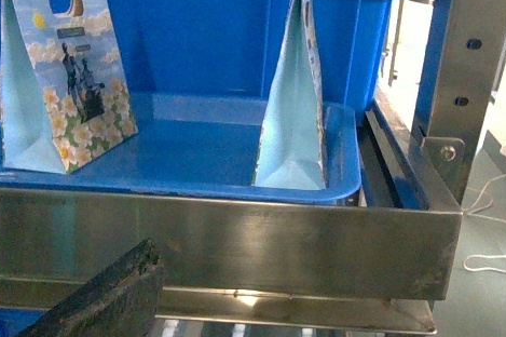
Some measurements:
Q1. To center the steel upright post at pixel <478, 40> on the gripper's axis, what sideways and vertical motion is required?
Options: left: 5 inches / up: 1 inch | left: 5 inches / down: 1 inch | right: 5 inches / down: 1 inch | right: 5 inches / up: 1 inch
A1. right: 5 inches / down: 1 inch

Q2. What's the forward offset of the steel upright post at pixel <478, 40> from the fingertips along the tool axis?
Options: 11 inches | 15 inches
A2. 11 inches

